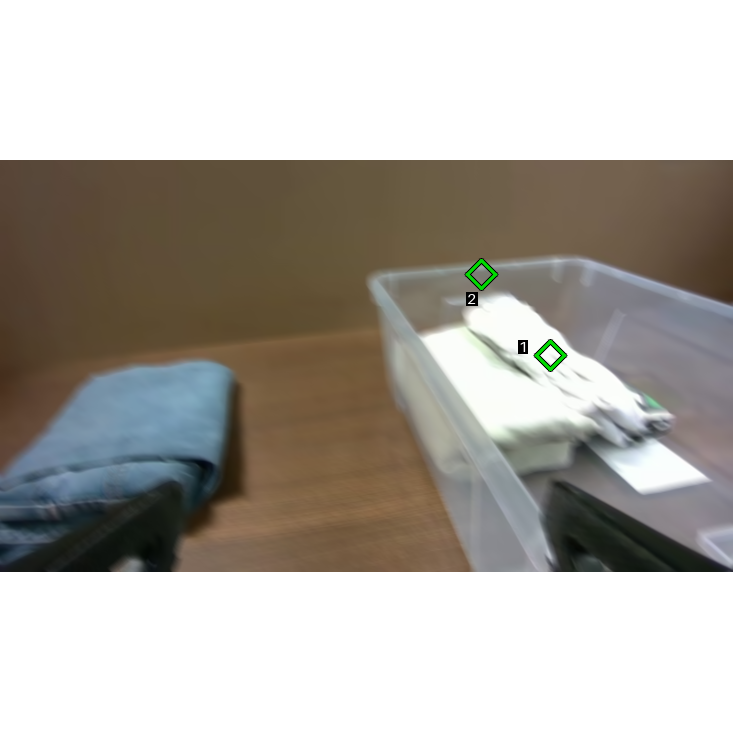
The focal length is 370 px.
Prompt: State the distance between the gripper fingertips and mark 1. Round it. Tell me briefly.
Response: roughly 0.29 m

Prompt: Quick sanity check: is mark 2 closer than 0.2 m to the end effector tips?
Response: no

